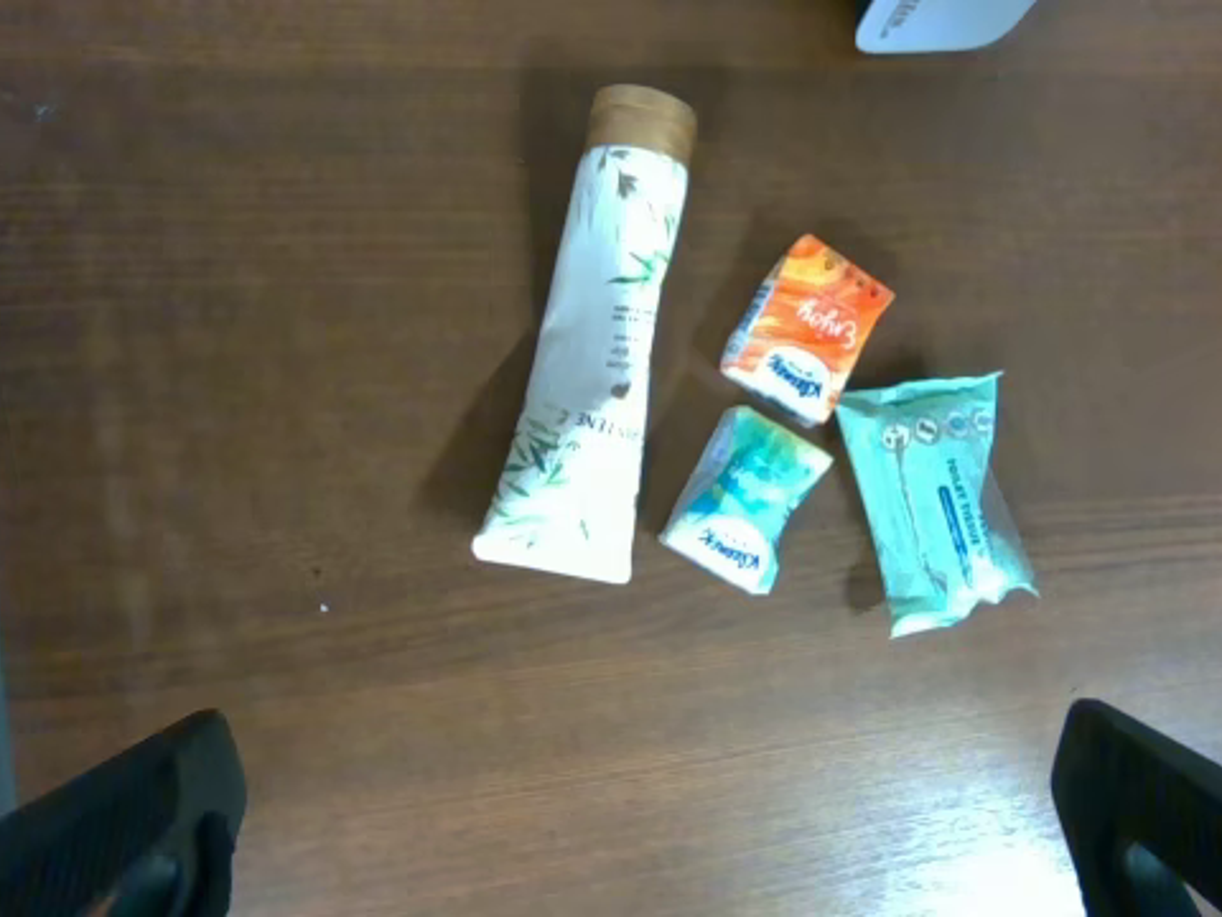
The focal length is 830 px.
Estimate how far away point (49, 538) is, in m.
0.336
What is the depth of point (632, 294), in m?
0.347
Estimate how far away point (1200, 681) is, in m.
0.452
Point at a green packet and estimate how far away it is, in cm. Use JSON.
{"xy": [920, 424], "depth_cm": 38.6}
